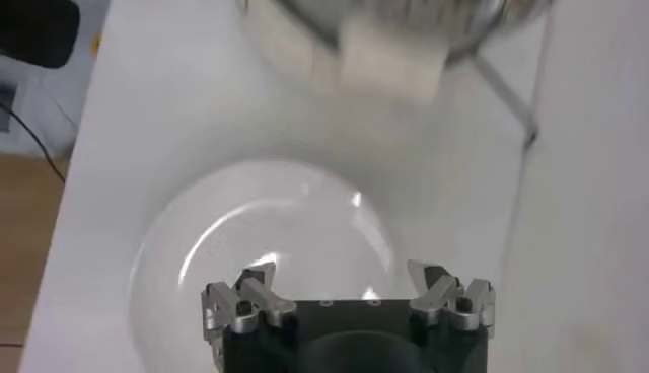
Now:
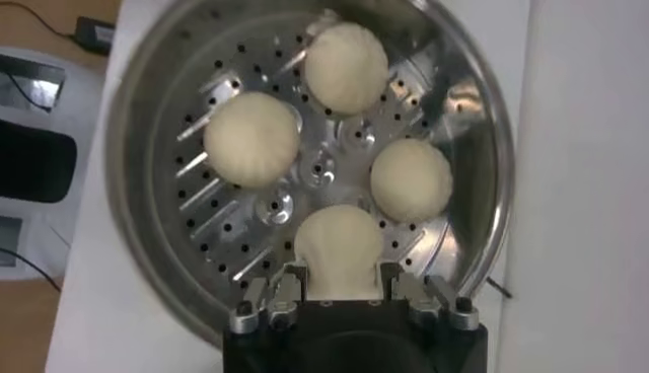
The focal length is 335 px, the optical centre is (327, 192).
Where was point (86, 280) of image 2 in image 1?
[124, 50]
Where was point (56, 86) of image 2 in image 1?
out of view
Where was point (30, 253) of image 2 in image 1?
[26, 119]
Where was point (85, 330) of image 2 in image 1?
[121, 102]
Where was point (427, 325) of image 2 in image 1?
on the gripper
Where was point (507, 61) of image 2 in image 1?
out of view
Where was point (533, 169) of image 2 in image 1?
[565, 30]
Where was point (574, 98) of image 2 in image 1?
out of view
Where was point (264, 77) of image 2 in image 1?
out of view
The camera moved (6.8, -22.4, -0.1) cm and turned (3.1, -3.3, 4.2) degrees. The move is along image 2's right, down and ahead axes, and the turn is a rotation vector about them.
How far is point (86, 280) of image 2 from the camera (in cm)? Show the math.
In image 1: (124, 50)
Lens distortion: small
Without the rotation = (124, 50) rotated by (-3.1, 3.3, -4.2) degrees = (145, 89)
Parallax in y = 89 - 280 = -191 px
Pixels from centre = 89 - 192 = -103 px
Depth = (focal length × move down - pixels from centre × move ahead) / parallax = (335 × (-22.4) - (-103) × (-0.1)) / (-191) = (-7504 - 10.3) / (-191) = -7514.3 / (-191) = 39.3 cm
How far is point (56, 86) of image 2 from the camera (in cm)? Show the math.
In image 1: out of view, so can't triangulate
Depth ≈ 87.1 cm
